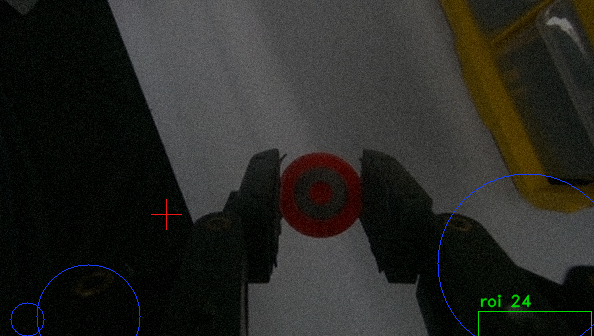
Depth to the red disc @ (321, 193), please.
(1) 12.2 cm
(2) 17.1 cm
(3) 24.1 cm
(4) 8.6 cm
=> (4)
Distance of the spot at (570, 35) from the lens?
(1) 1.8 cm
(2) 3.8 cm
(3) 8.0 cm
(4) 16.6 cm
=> (4)
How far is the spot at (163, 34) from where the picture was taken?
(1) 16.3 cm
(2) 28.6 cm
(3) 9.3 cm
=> (2)
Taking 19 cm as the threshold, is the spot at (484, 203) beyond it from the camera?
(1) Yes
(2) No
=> (1)
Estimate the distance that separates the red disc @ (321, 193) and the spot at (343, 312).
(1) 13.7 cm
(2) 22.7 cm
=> (2)
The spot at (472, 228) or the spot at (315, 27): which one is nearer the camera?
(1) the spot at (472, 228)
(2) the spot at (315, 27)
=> (1)
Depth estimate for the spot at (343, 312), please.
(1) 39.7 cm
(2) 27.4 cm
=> (2)
